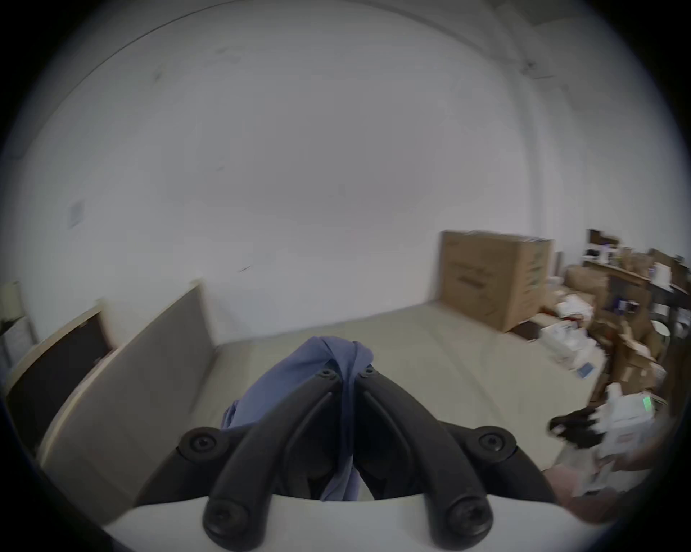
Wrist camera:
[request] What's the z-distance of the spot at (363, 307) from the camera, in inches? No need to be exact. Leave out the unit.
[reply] 49
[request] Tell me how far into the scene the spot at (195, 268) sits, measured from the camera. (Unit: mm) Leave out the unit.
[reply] 908
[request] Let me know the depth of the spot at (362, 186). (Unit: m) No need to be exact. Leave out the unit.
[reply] 1.08
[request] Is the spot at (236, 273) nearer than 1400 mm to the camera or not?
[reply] Yes
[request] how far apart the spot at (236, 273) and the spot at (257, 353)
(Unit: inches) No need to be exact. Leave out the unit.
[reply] 17
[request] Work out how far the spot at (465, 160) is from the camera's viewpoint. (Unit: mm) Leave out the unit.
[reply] 1228
